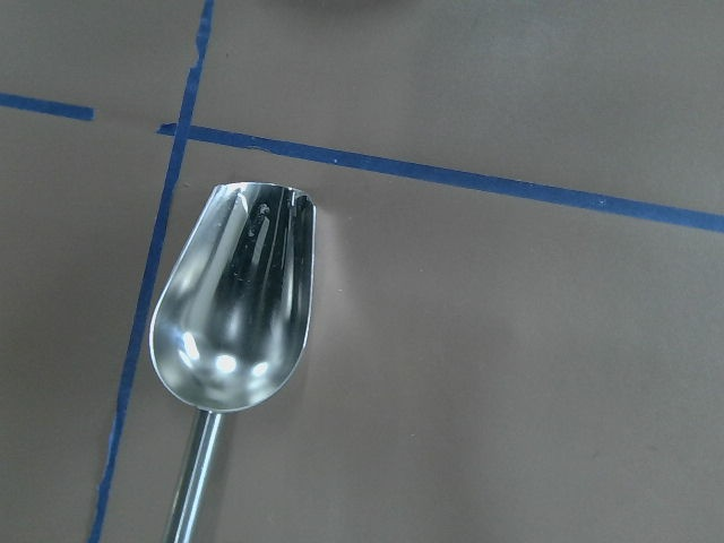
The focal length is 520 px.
[request] What's the distance from my viewpoint to point (225, 497)? Tell me briefly.
[reply] It's 35.4 centimeters away.
[request] depth of point (122, 204)
Tell me briefly.
[reply] Its depth is about 37.6 centimeters.
[request] Tell me the distance from the camera to point (139, 292). Tell me briefly.
[reply] The depth is 37.1 centimeters.
